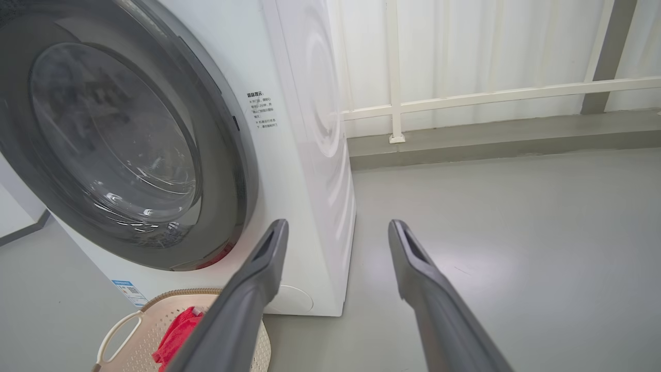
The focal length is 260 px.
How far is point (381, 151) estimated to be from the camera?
1.309m

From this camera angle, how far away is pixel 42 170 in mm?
484

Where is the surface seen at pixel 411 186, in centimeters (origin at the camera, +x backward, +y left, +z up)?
(-112.9, -36.3, 8.8)

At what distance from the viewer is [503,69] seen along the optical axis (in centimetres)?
115.7

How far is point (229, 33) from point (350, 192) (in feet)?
2.007

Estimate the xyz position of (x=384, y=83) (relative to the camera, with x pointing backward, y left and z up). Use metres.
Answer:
(-1.289, -0.283, 0.622)

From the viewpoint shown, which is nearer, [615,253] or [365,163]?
[615,253]

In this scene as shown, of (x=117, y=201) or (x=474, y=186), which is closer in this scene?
(x=117, y=201)

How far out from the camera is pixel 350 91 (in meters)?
1.339

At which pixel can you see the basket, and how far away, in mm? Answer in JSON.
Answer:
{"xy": [139, 331], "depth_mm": 575}

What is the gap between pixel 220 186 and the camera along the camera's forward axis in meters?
0.393

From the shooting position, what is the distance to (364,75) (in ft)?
4.215

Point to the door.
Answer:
(113, 151)

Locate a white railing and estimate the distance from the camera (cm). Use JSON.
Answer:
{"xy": [465, 98], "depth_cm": 122.0}

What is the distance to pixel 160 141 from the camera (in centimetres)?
43.5

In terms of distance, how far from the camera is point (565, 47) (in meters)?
1.057

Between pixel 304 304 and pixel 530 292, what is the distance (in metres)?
0.553

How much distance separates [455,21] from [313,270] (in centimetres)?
124.9

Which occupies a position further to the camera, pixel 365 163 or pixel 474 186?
pixel 365 163

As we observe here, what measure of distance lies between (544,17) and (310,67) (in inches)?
47.97
